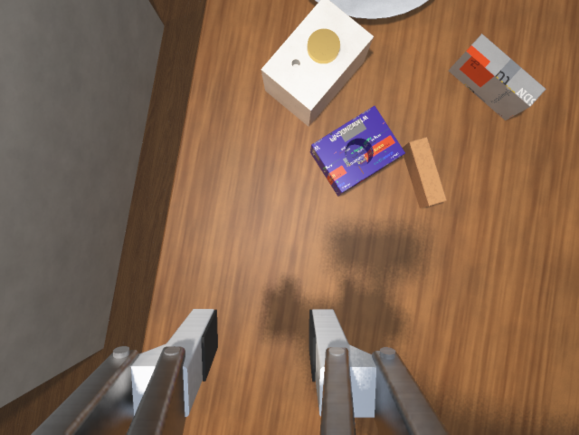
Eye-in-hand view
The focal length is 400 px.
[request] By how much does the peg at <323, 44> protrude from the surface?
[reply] 0.007 m.
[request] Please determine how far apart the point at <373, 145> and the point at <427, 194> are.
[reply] 0.075 m.
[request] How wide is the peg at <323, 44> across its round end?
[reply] 0.032 m.
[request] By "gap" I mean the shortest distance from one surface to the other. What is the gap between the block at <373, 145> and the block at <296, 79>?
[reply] 0.025 m.
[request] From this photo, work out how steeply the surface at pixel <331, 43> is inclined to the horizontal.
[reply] 0°.
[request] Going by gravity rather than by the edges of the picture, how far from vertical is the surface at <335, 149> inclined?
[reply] 90°.
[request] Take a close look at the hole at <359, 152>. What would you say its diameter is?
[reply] 0.029 m.
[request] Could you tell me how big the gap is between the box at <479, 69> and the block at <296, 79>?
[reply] 0.094 m.
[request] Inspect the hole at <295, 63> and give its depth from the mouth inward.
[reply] 0.012 m.
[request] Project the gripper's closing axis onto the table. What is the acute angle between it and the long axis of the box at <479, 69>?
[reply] 42°.
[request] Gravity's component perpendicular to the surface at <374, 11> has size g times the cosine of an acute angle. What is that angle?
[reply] 27°.
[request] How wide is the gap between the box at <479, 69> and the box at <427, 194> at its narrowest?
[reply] 0.084 m.
